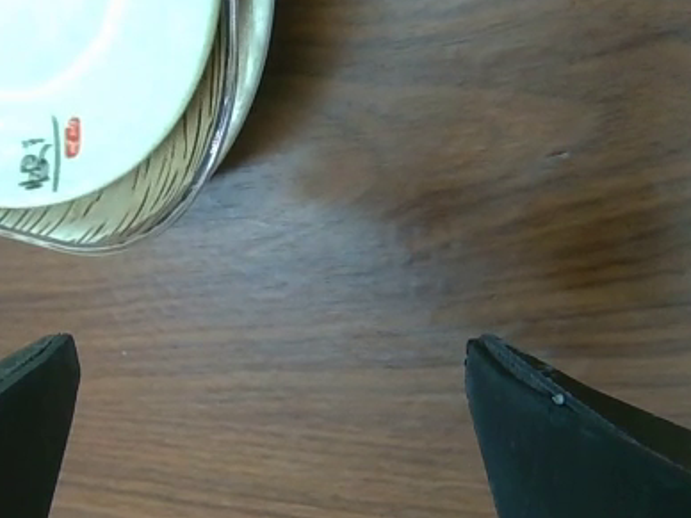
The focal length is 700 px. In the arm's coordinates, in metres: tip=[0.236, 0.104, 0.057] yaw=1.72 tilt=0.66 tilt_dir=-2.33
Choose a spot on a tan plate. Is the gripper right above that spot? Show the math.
Tan plate: at (100, 223)
Going straight down, the gripper lands at: (345, 270)
Gap right in the image ≈ -0.059 m
Gap up in the image ≈ 0.013 m
Image right, in the arm's axes = (cos(yaw), sin(yaw)) = (cos(1.72), sin(1.72)) = (-0.149, 0.989)
Image up, in the arm's axes = (-sin(yaw), cos(yaw)) = (-0.989, -0.149)
Move = gap right × image right + gap up × image up = -0.059 × (-0.149, 0.989) + 0.013 × (-0.989, -0.149) = (-0.004, -0.060) m
Goal = tip + move = (0.236, 0.104) + (-0.004, -0.060) = (0.232, 0.044) m
Distance to move = √((-0.004)² + (-0.060)²) = 0.060 m
Lined up (within 0.02 m)? 0.060 ≥ 0.02, so no
